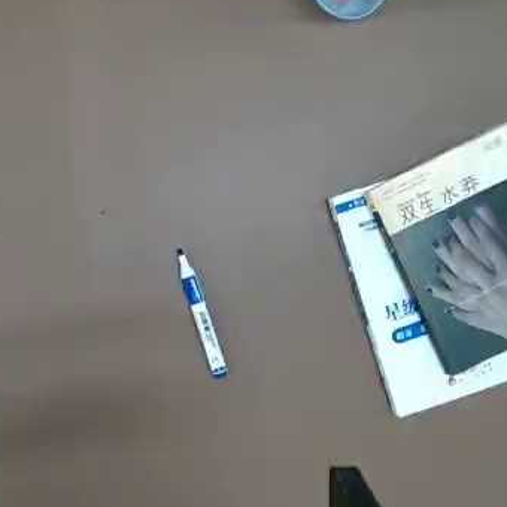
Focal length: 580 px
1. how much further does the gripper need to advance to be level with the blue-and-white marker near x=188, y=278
0.430m
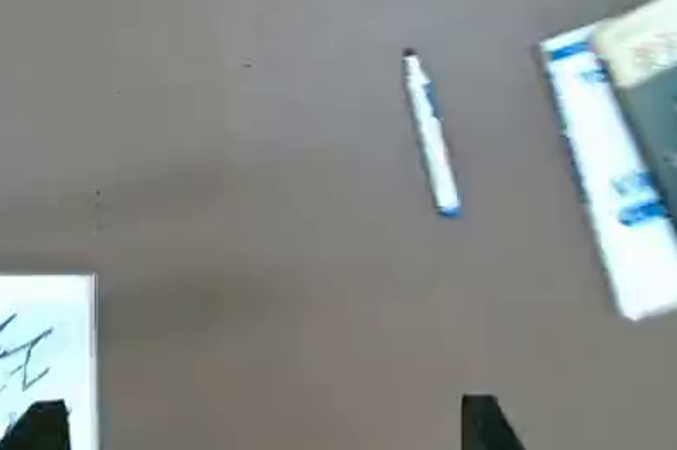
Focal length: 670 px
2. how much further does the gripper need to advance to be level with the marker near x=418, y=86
0.382m
